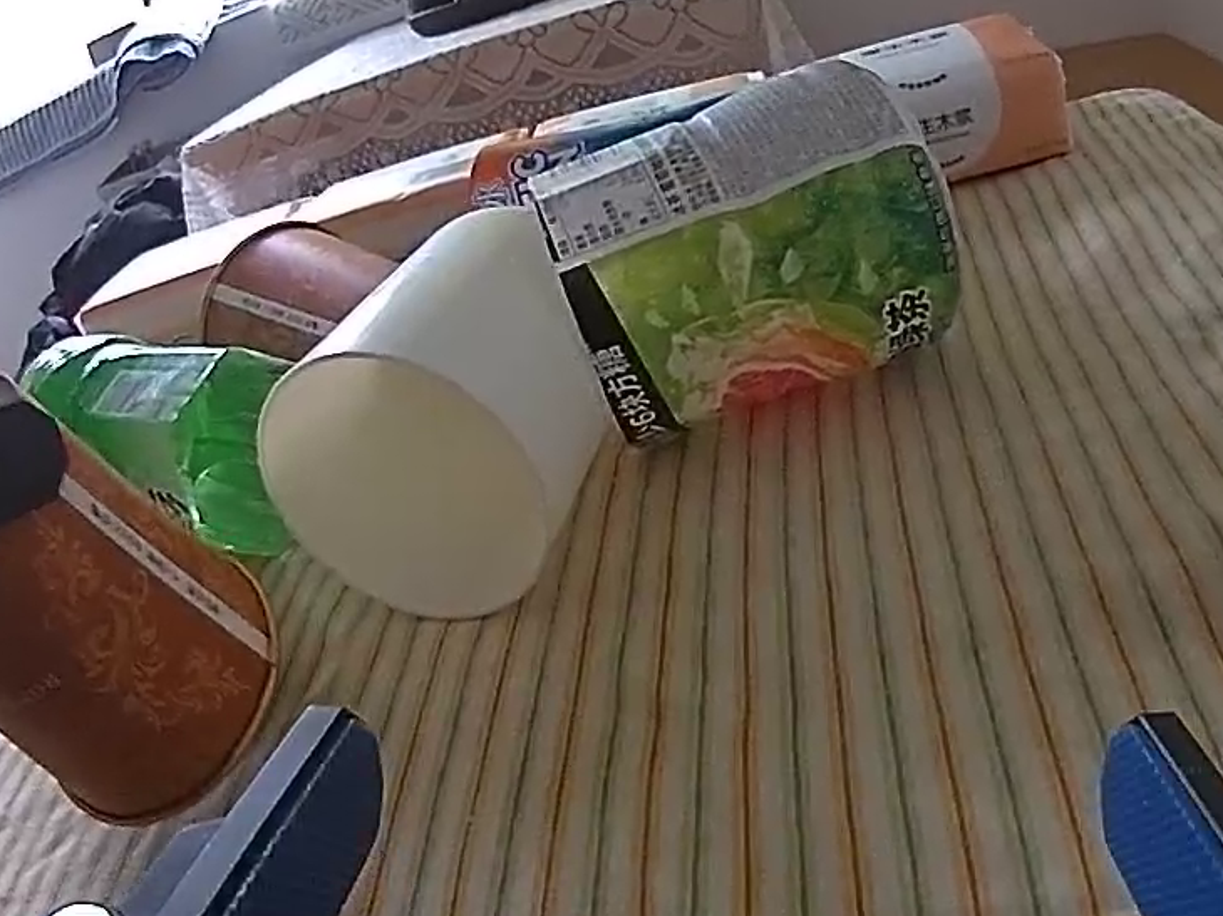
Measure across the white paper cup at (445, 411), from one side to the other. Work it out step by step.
Actual size ≈ 6.7 cm
Edges: (352, 315), (560, 529)
Size in pixels = √((560 - 352)² + (529 - 315)²) = 298 px
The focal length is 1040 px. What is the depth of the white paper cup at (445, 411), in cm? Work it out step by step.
Distance = focal length · actual size / size in pixels = 1040 · 6.7 / 298 = 23.4 cm
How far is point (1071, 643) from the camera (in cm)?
19.2
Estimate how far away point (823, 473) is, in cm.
25.9
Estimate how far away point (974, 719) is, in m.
0.183
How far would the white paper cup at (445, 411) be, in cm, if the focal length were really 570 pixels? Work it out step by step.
Distance = focal length · actual size / size in pixels = 570 · 6.7 / 298 = 12.8 cm
